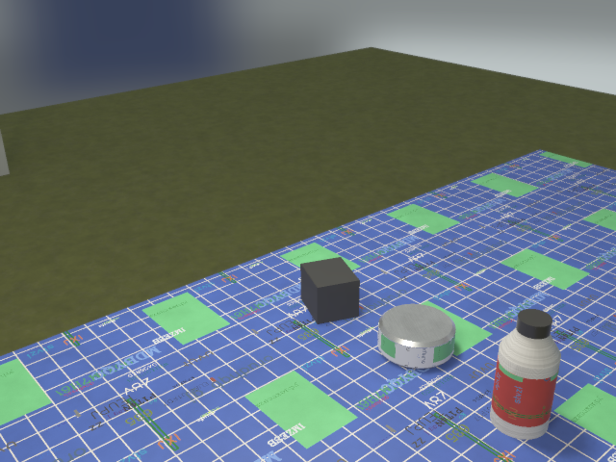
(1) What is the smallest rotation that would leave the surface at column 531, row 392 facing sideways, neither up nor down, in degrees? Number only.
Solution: 0
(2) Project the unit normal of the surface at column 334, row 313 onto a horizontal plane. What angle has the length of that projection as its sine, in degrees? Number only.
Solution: 90
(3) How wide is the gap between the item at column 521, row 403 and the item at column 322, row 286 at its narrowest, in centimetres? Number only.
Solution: 20.6
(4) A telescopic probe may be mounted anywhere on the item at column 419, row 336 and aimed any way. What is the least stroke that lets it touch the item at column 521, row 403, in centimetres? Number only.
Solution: 7.6
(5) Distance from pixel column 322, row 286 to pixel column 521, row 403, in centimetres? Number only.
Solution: 26.4
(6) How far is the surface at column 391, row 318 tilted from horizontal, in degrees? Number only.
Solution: 0
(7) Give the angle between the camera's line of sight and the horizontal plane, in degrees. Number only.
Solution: 26
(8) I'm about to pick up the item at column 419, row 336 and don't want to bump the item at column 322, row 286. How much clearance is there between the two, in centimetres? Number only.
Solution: 4.6
